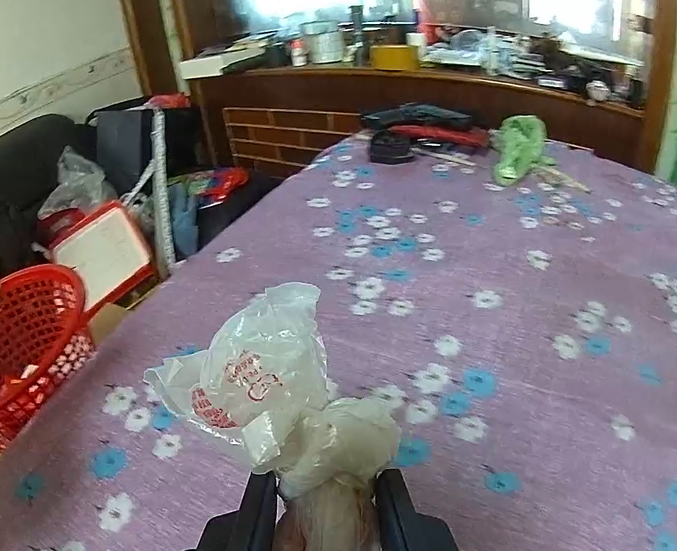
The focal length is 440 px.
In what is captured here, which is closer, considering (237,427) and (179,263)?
(237,427)

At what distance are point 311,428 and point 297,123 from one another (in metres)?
1.079

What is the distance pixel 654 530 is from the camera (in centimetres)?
17.4

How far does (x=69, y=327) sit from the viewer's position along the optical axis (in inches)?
12.28

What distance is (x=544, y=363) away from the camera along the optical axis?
29.1 cm

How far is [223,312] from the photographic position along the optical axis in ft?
1.178

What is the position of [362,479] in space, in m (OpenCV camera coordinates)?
(0.006, 0.050, 0.098)

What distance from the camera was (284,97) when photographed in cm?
105.8

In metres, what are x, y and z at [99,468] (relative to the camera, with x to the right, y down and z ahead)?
(-0.161, 0.122, 0.237)

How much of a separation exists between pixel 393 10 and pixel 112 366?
1008 millimetres

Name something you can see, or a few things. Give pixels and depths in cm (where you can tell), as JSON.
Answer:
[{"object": "green cloth", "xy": [521, 148], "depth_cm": 56.8}, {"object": "knotted clear plastic bag", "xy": [260, 382]}, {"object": "basket", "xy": [41, 318], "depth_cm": 41.8}, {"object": "purple flowered tablecloth", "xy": [578, 318], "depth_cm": 32.9}]

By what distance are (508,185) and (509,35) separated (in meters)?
0.553

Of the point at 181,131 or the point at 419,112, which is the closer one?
the point at 419,112

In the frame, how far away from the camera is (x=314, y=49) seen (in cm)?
98.7

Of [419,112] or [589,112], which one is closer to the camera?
[419,112]

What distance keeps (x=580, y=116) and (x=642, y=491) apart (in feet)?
2.500

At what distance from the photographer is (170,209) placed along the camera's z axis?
1.037 metres

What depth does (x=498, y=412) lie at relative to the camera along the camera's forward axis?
25.9 cm
